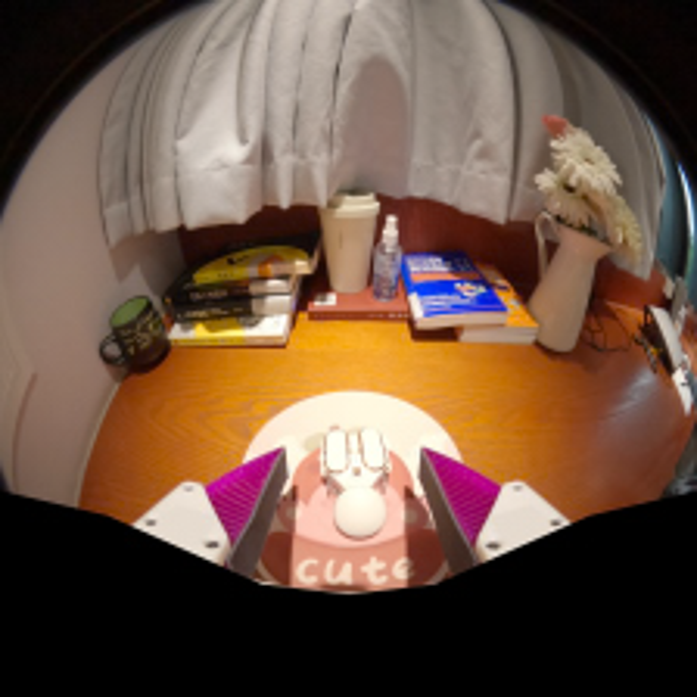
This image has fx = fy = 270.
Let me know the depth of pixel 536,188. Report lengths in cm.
The camera is 31.3 centimeters from pixel 536,188.
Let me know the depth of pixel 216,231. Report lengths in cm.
The camera is 49.0 centimeters from pixel 216,231.
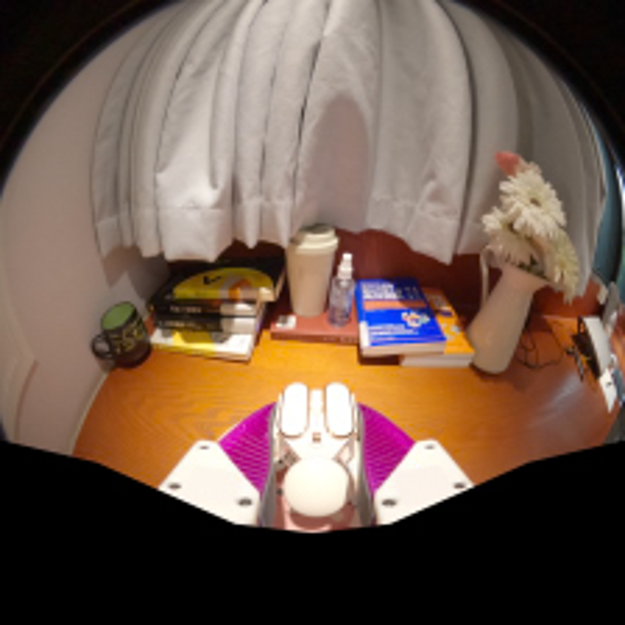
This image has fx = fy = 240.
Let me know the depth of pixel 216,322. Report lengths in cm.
The camera is 41.1 centimeters from pixel 216,322.
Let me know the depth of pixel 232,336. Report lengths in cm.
The camera is 41.5 centimeters from pixel 232,336.
